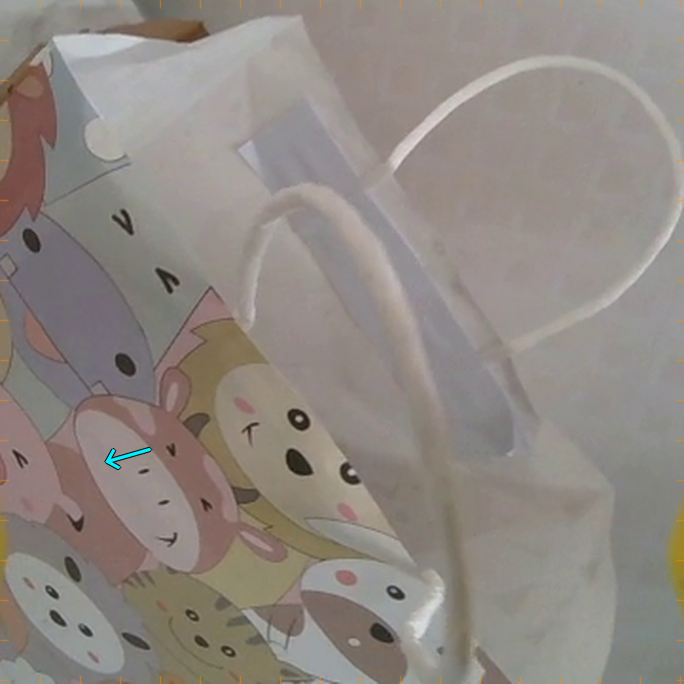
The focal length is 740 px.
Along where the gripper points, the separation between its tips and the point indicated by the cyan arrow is 75 millimeters.
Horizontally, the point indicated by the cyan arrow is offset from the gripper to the left.
